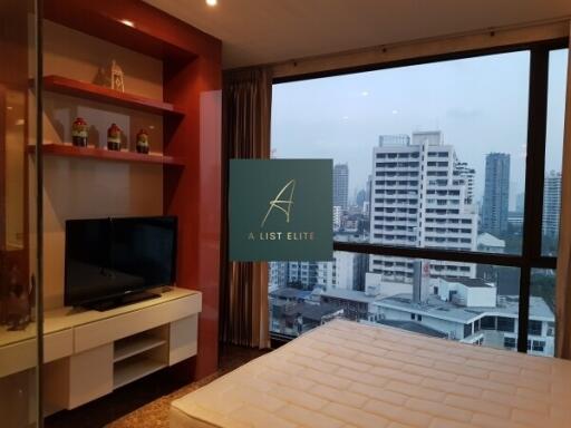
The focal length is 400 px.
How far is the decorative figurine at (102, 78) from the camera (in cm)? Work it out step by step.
Edge pixels: (101, 66), (101, 85)
True size ≈ 13.4 cm
Apparent size = 85 - 66 = 19 px
Depth = focal length × true size / apparent size = 400 × 13.4 / 19 = 282.1 cm
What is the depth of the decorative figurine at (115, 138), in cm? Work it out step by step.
Edge pixels: (114, 123), (114, 150)
True size ≈ 19.1 cm
Apparent size = 150 - 123 = 27 px
Depth = focal length × true size / apparent size = 400 × 19.1 / 27 = 283.0 cm
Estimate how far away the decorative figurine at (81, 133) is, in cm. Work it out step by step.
Edge pixels: (79, 117), (79, 146)
True size ≈ 18.7 cm
Apparent size = 146 - 117 = 29 px
Depth = focal length × true size / apparent size = 400 × 18.7 / 29 = 257.9 cm
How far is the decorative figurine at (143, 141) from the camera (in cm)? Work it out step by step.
Edge pixels: (142, 129), (142, 153)
True size ≈ 18.1 cm
Apparent size = 153 - 129 = 24 px
Depth = focal length × true size / apparent size = 400 × 18.1 / 24 = 301.7 cm
